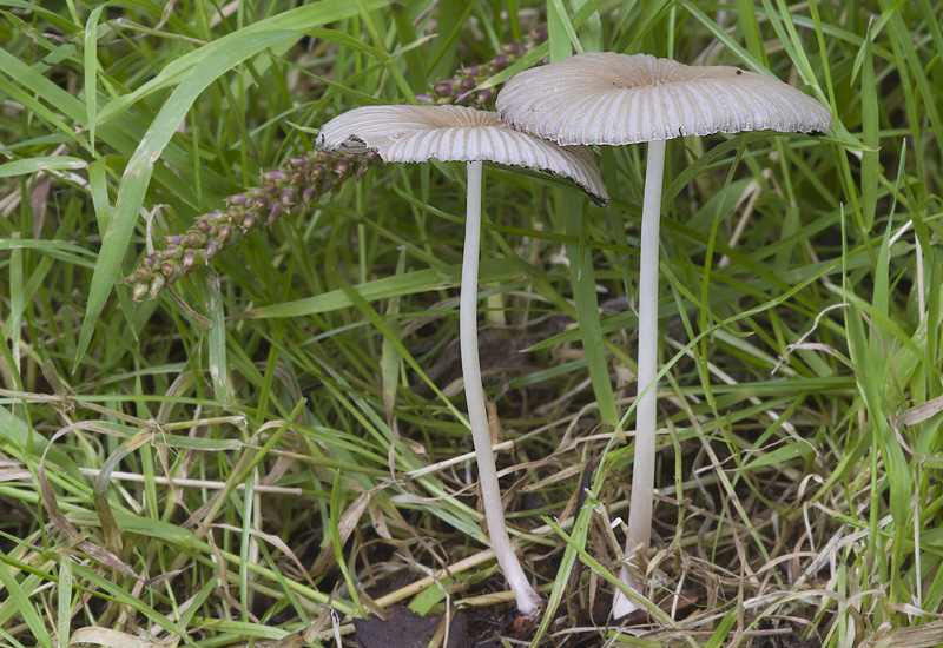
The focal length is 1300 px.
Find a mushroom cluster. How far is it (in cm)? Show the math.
Pixel: (562, 151)
Edges: (520, 608), (600, 52)
Span in the image = √((600 - 520)² + (608 - 52)²) = 562 px
Real span ≈ 7.3 cm
Depth = focal length × real span / span in the image = 1300 × 7.3 / 562 = 16.9 cm
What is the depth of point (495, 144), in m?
0.163
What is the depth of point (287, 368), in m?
0.222
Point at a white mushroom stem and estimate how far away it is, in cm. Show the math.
Pixel: (644, 383)
Edges: (630, 613), (658, 143)
Span in the image = √((658 - 630)² + (613 - 143)²) = 471 px
Real span ≈ 6.6 cm
Depth = focal length × real span / span in the image = 1300 × 6.6 / 471 = 18.2 cm
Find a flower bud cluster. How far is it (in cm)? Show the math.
Pixel: (298, 184)
Edges: (125, 283), (546, 35)
Span in the image = √((546 - 125)² + (283 - 35)²) = 489 px
Real span ≈ 7.3 cm
Depth = focal length × real span / span in the image = 1300 × 7.3 / 489 = 19.4 cm
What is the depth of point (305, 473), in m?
0.215
